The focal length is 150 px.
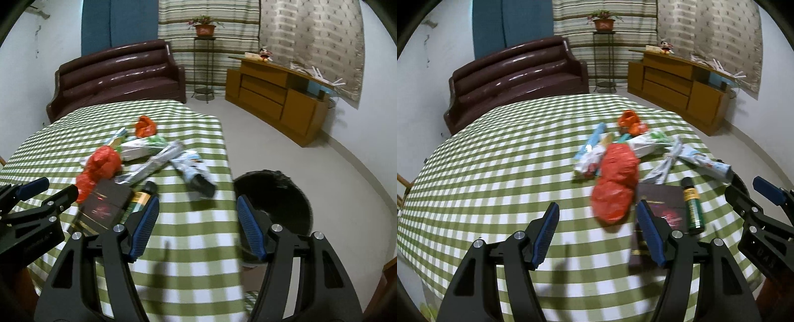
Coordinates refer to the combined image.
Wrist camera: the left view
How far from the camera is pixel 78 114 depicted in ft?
1.458

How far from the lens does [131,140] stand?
249 millimetres

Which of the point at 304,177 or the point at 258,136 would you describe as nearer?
the point at 304,177

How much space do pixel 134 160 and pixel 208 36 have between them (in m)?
1.912

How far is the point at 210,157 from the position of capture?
214 mm

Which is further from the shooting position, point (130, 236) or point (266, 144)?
point (266, 144)

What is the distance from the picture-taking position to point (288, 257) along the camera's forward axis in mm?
50

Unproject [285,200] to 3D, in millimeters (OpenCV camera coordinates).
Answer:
(208, 97, 314)

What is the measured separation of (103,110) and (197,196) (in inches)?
19.02

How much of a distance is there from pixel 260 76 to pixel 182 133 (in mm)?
1427

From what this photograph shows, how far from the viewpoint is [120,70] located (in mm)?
1614

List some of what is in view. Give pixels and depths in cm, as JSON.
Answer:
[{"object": "black bin", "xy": [278, 195], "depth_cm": 32.6}]

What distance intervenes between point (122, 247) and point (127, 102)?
0.532 m

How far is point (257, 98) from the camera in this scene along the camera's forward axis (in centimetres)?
146.8

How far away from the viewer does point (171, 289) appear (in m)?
0.091

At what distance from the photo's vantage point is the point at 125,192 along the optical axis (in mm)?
138

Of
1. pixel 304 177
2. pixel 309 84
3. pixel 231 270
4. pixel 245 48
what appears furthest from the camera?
pixel 245 48

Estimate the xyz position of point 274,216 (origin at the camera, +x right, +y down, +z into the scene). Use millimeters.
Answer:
(188, 142, 332)
